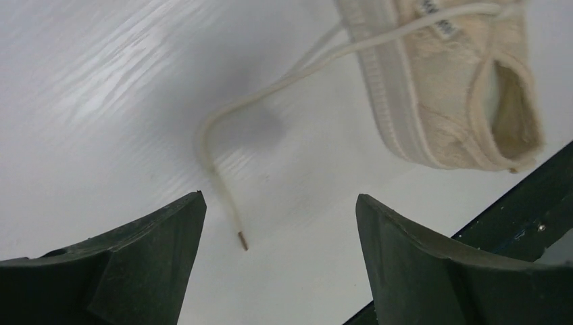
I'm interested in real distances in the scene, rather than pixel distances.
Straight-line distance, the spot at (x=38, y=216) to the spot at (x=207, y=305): 143 millimeters.
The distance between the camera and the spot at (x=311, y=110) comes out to 216 millimeters.
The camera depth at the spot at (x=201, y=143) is 201 millimeters.
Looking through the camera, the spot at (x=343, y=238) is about 271 millimeters away.
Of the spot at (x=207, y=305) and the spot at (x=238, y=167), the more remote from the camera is the spot at (x=207, y=305).
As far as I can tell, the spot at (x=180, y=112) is 190 millimeters from the camera.
